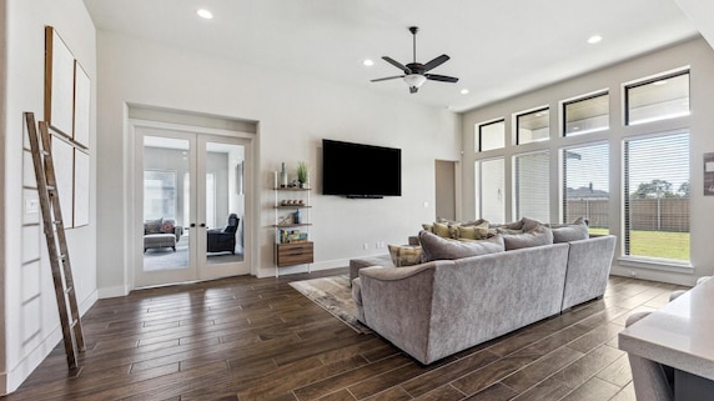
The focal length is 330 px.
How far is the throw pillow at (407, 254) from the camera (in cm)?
267.0
